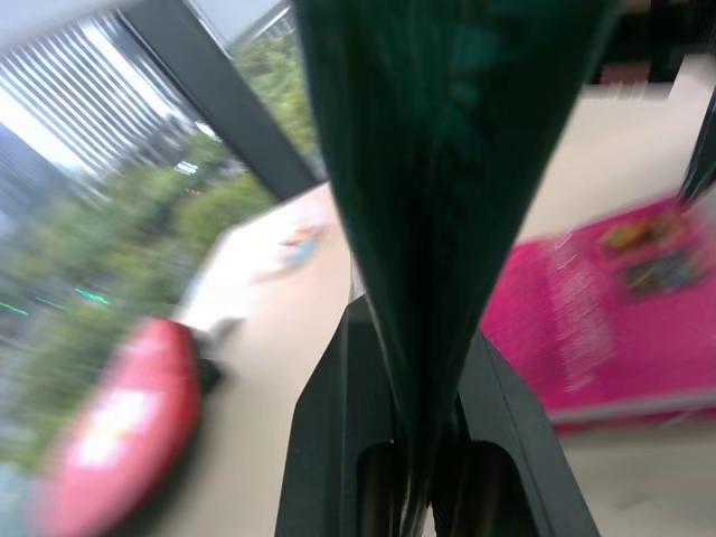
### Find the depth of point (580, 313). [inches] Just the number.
9.7

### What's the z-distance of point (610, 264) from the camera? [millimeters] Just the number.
253

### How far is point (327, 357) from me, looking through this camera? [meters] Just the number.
0.071

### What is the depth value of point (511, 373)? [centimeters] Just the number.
7.2

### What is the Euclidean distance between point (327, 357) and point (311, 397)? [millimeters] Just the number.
8

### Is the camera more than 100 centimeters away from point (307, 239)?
no

